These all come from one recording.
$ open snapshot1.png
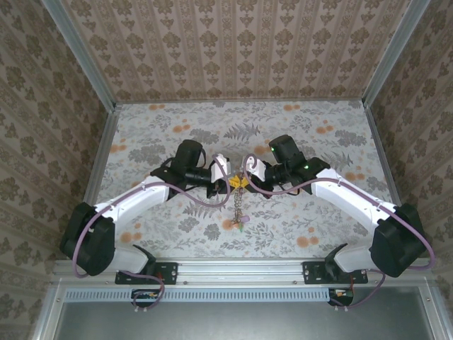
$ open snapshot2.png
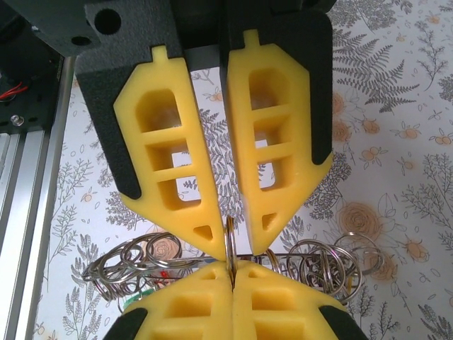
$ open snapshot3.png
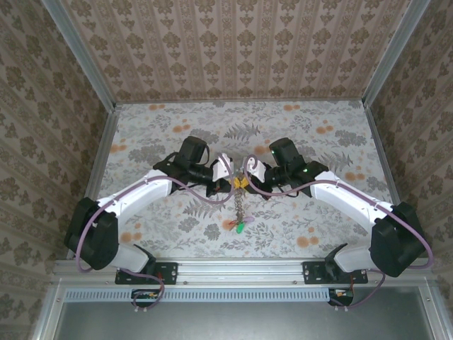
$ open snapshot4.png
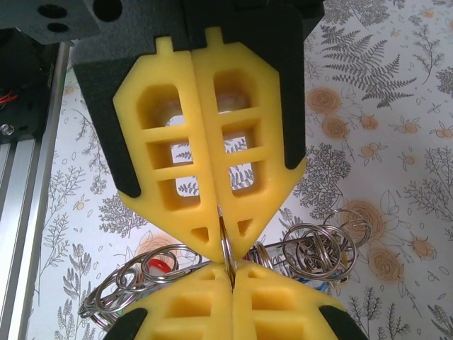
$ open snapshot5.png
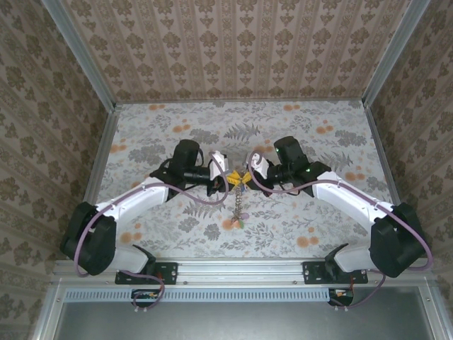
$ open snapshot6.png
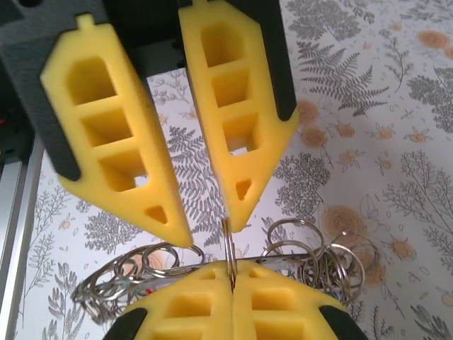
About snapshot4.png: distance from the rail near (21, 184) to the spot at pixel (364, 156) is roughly 37.1 cm
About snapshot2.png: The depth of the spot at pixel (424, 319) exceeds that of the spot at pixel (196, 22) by 14.6 cm.
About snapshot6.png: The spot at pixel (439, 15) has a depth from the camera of 41.9 cm.
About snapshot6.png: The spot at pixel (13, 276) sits 26.3 cm from the camera.
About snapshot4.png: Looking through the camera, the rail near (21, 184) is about 29.9 cm away.
